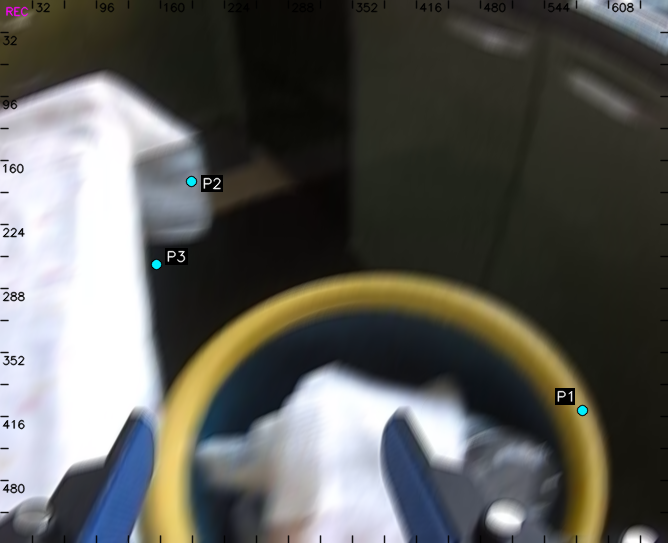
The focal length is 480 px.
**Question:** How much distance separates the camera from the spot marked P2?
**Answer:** 0.518 m

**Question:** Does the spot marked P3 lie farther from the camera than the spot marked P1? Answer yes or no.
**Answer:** yes

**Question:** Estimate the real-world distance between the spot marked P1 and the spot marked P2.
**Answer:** 0.447 m

